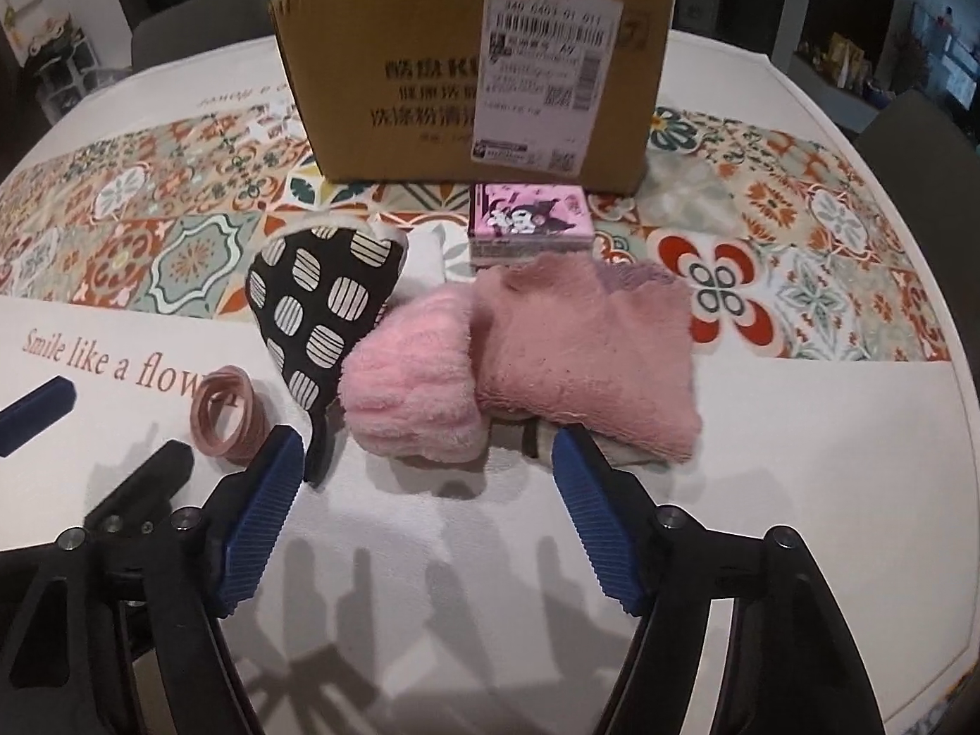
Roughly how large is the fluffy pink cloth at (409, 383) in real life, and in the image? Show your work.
Actual size ≈ 5.7 cm
Endpoints: (401, 307), (417, 455)
Size in the image = sqrt((417 - 401)^2 + (455 - 307)^2) = 149 px
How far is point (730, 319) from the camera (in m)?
0.210
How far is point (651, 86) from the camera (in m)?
0.199
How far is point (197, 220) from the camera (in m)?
0.313
